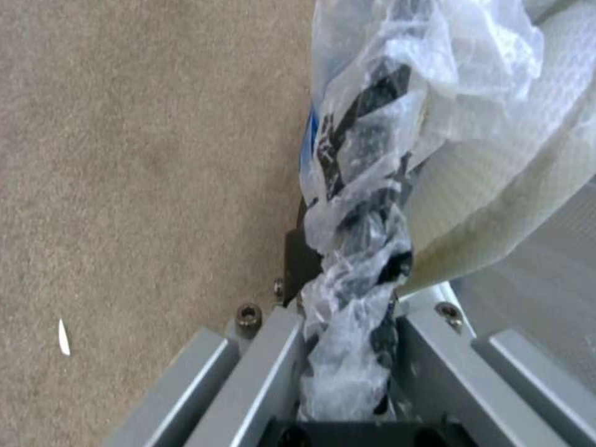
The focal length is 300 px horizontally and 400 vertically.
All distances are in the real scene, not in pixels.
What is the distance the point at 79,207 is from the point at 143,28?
165 millimetres

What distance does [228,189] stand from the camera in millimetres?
366

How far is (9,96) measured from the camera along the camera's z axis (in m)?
0.301

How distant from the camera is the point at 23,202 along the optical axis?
30.0 cm

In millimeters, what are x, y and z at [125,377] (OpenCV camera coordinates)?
(-184, 123, 317)

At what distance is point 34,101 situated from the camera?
0.307 metres

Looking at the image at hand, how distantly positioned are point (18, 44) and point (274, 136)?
276mm

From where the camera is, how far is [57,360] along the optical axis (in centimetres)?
30.0

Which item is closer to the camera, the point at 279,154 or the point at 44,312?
the point at 44,312

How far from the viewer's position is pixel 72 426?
0.300 metres

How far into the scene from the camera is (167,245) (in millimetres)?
338

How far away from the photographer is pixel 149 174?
1.099ft

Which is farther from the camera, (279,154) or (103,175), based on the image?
(279,154)

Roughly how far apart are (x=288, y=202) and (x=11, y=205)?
0.958 feet

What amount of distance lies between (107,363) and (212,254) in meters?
0.137

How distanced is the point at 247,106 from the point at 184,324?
0.690 ft

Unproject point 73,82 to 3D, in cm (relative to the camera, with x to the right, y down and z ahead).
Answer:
(-23.9, -11.3, 31.7)

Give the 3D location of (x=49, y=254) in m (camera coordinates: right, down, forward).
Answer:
(-0.254, 0.024, 0.303)

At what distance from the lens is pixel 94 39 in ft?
1.067

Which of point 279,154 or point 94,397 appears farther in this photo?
point 279,154

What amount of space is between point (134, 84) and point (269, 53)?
0.165m
